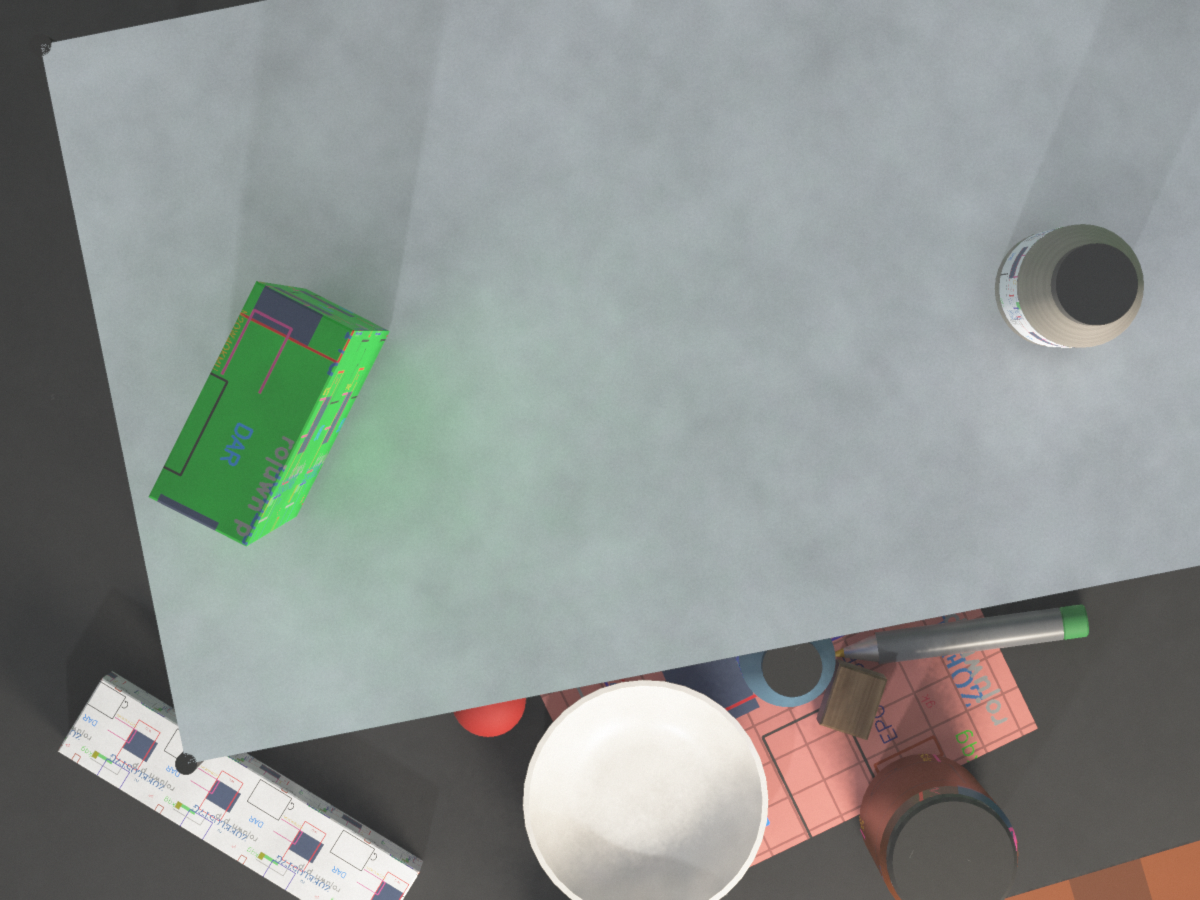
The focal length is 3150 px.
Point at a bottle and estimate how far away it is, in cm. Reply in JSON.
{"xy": [1070, 287], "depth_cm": 114.5}
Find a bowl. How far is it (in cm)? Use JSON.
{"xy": [645, 796], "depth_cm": 169.3}
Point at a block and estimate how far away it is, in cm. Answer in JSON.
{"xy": [851, 699], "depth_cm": 166.7}
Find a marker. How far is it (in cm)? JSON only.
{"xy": [971, 635], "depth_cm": 167.6}
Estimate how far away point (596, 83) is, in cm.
125.5
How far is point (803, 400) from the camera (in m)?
1.26
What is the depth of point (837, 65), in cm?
125.5
